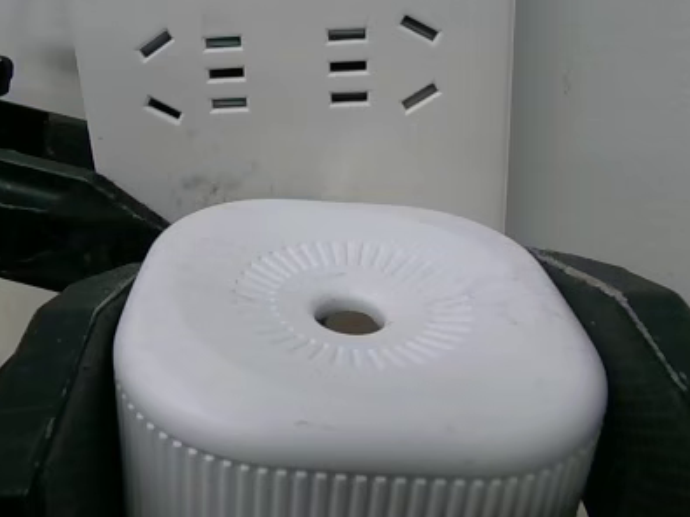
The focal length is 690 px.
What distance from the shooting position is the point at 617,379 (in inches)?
3.11

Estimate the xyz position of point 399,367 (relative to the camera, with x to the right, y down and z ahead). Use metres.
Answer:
(0.006, 0.011, 0.074)

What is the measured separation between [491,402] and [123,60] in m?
0.085

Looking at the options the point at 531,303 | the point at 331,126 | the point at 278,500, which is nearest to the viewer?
the point at 278,500

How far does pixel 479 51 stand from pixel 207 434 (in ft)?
0.271

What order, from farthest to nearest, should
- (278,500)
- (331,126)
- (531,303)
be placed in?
(331,126)
(531,303)
(278,500)

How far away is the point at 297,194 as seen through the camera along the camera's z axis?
125mm

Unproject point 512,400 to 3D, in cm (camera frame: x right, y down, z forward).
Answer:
(1.6, 1.4, 7.1)

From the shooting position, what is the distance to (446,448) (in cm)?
6.6

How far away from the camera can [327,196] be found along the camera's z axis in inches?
4.93

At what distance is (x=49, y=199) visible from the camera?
121 millimetres

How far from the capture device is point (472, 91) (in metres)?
0.121

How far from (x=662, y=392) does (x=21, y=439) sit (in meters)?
0.061

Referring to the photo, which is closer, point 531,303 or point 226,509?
point 226,509

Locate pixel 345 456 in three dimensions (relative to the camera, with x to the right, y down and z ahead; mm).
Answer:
(0, 18, 64)

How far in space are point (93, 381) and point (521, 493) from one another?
44 mm

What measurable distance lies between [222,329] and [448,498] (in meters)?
0.028

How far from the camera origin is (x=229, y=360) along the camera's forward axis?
0.230 feet

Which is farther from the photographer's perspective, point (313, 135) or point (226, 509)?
point (313, 135)

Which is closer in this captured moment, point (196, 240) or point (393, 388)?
point (393, 388)

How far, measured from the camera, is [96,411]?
0.072 metres

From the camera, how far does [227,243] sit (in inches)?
3.81
